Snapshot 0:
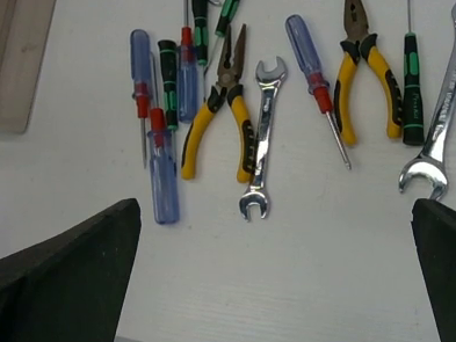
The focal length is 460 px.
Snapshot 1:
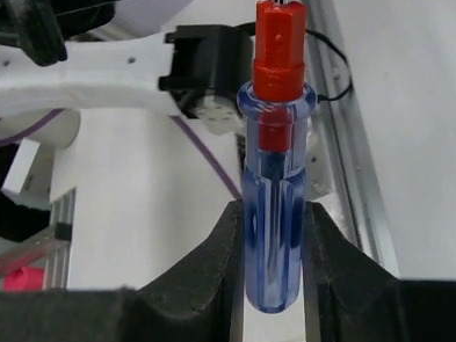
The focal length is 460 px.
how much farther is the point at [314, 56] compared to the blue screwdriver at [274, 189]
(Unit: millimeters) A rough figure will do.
380 mm.
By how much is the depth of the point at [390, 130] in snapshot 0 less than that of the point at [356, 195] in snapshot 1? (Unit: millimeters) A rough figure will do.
68 mm.
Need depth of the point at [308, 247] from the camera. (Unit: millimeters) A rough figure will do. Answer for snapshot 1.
100 mm.
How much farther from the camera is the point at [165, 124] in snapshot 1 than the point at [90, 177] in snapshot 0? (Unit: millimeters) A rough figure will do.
170 mm.
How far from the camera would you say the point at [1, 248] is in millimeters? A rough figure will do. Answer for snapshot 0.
577 mm.
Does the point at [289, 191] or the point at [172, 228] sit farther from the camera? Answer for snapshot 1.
The point at [172, 228].
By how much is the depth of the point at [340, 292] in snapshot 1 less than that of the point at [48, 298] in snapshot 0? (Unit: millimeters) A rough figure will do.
25 mm.
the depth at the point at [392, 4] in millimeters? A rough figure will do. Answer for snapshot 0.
385 mm.
